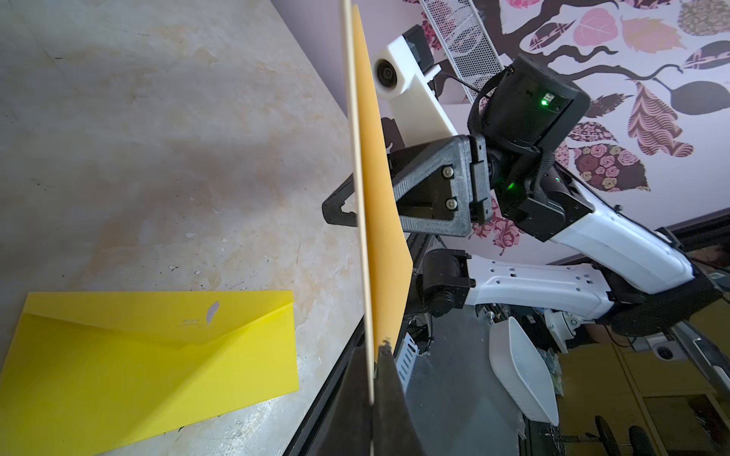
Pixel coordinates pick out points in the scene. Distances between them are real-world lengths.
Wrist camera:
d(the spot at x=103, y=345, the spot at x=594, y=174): 813 millimeters
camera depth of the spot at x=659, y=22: 437 millimeters
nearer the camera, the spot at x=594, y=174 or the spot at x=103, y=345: the spot at x=103, y=345
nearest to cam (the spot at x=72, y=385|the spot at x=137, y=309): the spot at x=72, y=385
